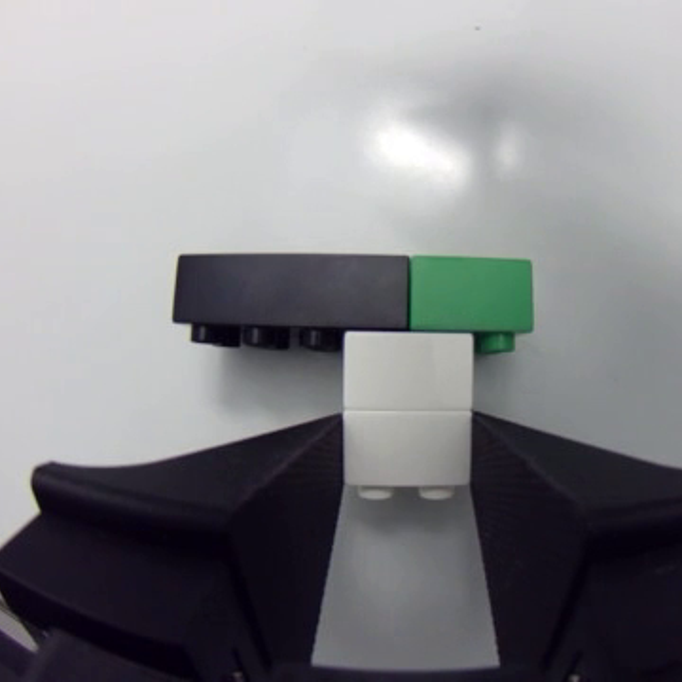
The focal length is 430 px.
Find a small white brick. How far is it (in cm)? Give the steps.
Location: (410, 370)
Endpoints: (343, 371), (472, 371)
Apparent span = 472 − 343 = 129 px
Actual span ≈ 3.2 cm
Depth = focal length × actual span ÷ apparent span = 430 × 3.2 ÷ 129 = 10.7 cm
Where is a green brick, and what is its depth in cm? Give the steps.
Location: (472, 292)
Endpoints: (410, 304), (531, 304)
Apparent span = 531 − 410 = 121 px
Actual span ≈ 3.2 cm
Depth = focal length × actual span ÷ apparent span = 430 × 3.2 ÷ 121 = 11.4 cm
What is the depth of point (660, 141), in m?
0.149
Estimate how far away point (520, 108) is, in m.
0.152
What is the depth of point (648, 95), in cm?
15.3
